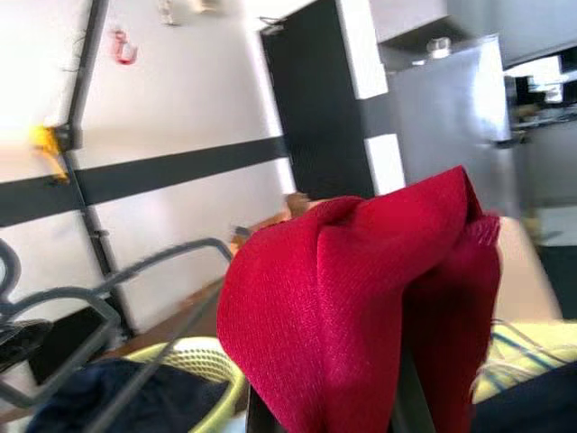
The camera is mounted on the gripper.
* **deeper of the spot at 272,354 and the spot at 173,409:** The spot at 173,409
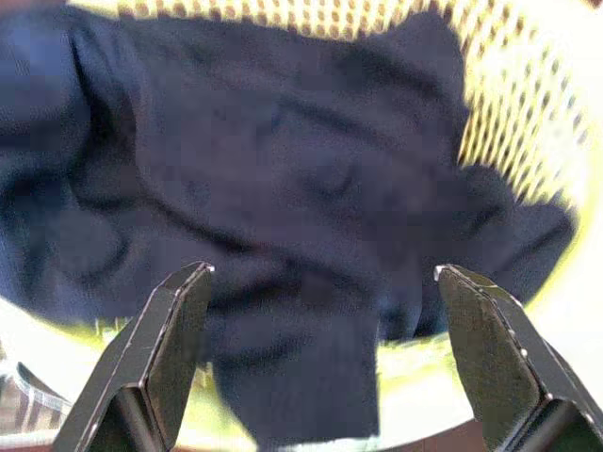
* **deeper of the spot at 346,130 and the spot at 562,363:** The spot at 346,130
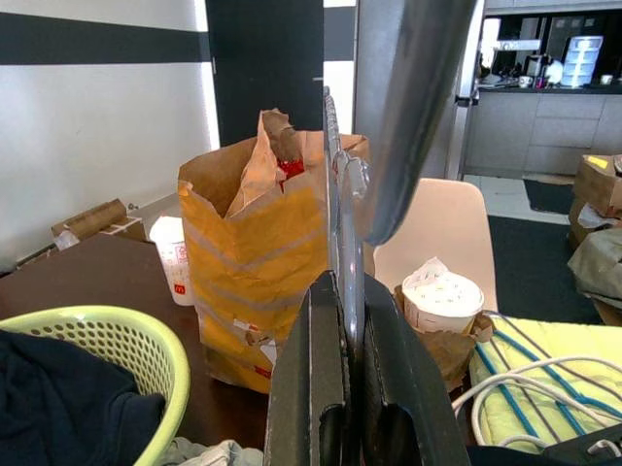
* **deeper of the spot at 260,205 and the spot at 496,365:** The spot at 496,365
